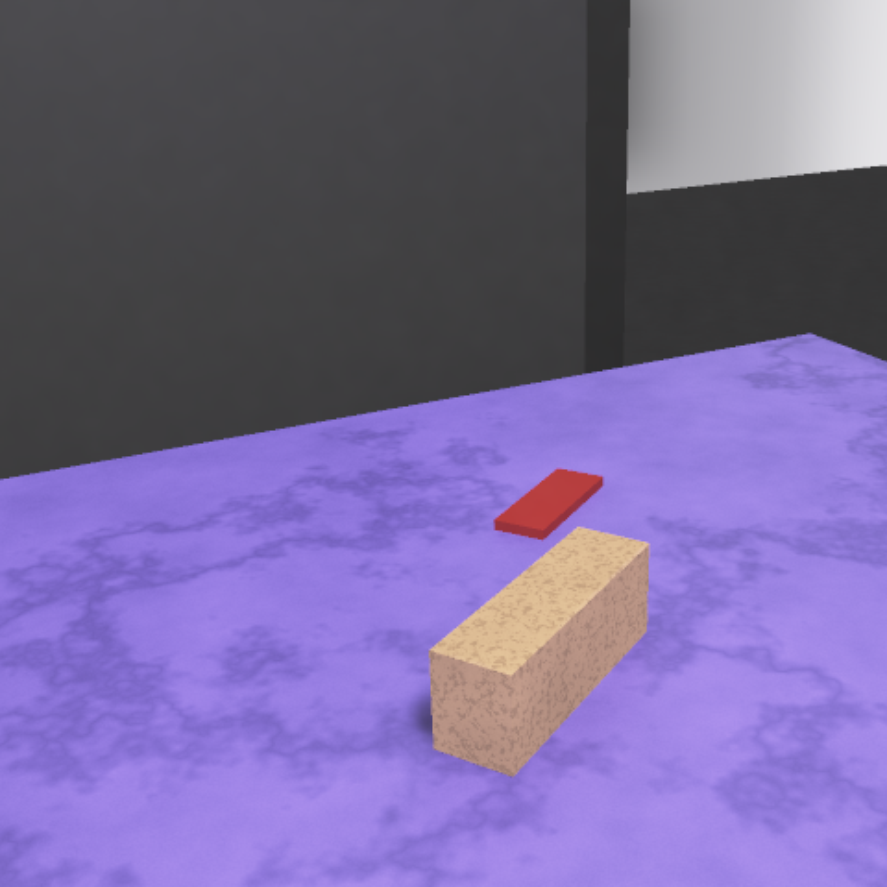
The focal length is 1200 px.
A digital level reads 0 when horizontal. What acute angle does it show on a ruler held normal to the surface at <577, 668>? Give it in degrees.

0°.

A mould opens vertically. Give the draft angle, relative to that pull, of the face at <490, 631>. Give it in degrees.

90°.

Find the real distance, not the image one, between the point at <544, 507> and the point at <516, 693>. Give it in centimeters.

20.0 cm.

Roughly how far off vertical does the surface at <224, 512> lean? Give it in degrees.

90°.

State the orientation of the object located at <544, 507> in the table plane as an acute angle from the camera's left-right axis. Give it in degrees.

59°.

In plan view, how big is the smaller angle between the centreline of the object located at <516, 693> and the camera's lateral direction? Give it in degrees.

57°.

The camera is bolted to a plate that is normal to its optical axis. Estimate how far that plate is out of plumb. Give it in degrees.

22°.

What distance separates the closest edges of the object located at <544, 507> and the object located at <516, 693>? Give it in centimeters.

7.0 cm.

